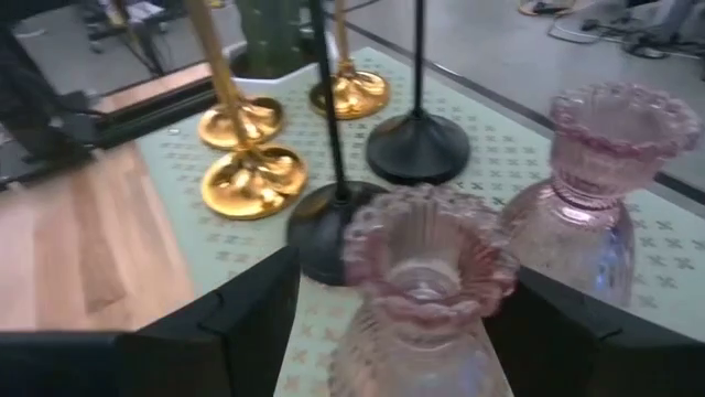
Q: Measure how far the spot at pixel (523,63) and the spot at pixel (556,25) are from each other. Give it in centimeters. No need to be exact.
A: My estimate is 58 centimetres.
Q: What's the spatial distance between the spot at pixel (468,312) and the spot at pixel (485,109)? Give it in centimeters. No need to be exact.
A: Approximately 22 centimetres.
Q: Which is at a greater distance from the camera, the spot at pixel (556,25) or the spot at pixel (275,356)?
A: The spot at pixel (556,25), it's more distant.
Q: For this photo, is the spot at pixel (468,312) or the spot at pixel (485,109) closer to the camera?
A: The spot at pixel (468,312) is nearer.
